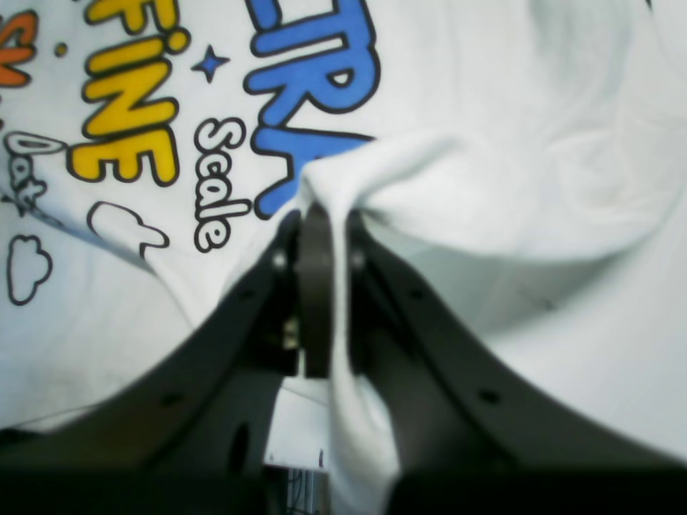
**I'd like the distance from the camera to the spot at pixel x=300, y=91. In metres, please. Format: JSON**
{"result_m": 0.229}

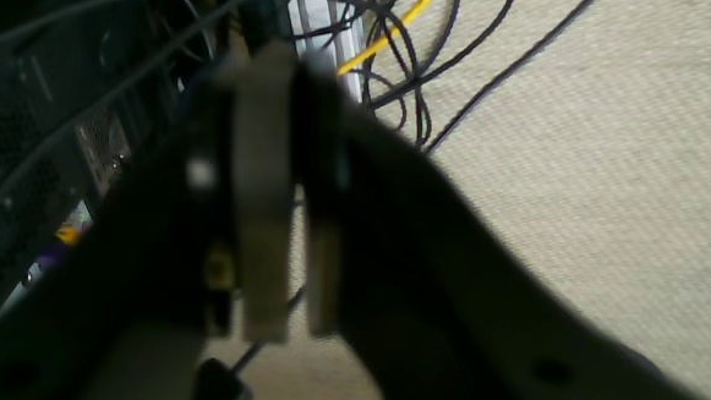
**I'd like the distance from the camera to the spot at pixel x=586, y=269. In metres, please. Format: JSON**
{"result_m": 0.743}

